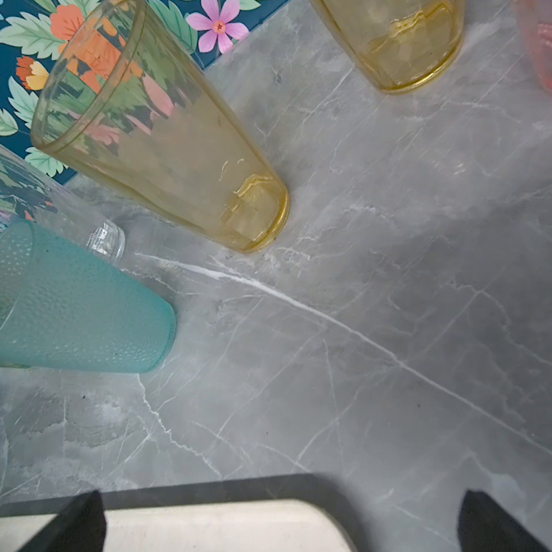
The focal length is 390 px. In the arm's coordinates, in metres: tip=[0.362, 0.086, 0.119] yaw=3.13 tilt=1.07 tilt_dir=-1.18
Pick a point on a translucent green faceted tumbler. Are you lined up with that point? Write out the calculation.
Translucent green faceted tumbler: pixel (56, 311)
Where the gripper would land, going straight down: (411, 507)
Gap right in the image ≈ -0.154 m
Gap up in the image ≈ 0.093 m
Image right, in the arm's axes = (cos(yaw), sin(yaw)) = (cos(3.13), sin(3.13)) = (-1.000, 0.012)
Image up, in the arm's axes = (-sin(yaw), cos(yaw)) = (-0.012, -1.000)
Move = gap right · image right + gap up · image up = -0.154 · (-1.000, 0.012) + 0.093 · (-0.012, -1.000) = (0.153, -0.095) m
New position = tip + move = (0.362, 0.086) + (0.153, -0.095) = (0.515, -0.009) m
Distance to move = √(0.153² + (-0.095)²) = 0.180 m
Lined up (within 0.02 m)? 0.180 ≥ 0.02, so no
